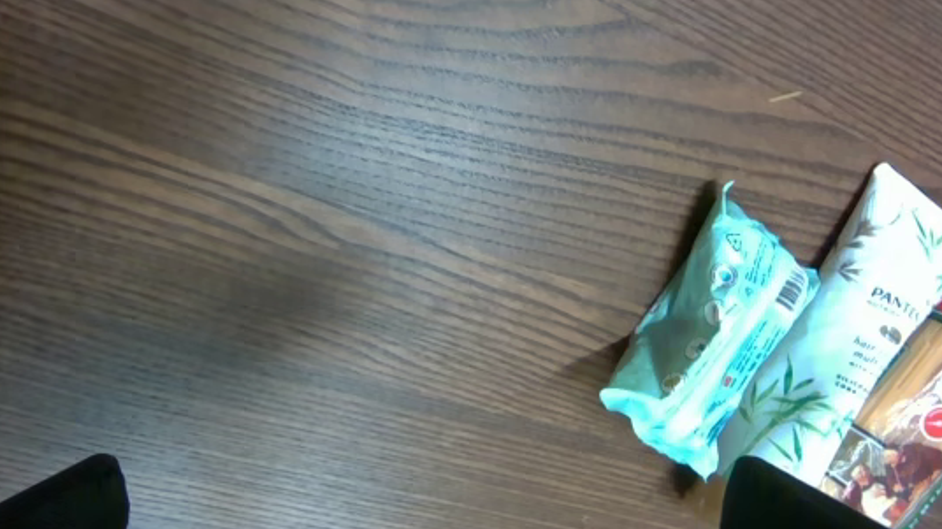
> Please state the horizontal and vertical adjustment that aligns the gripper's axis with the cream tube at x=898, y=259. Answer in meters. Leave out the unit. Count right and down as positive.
(0.246, 0.042)
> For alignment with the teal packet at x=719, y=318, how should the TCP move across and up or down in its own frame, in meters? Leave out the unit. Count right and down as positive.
(0.139, 0.055)
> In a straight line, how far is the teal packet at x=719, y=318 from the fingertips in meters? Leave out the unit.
0.215
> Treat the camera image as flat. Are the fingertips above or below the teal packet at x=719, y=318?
below
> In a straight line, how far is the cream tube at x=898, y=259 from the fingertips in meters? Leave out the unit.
0.316
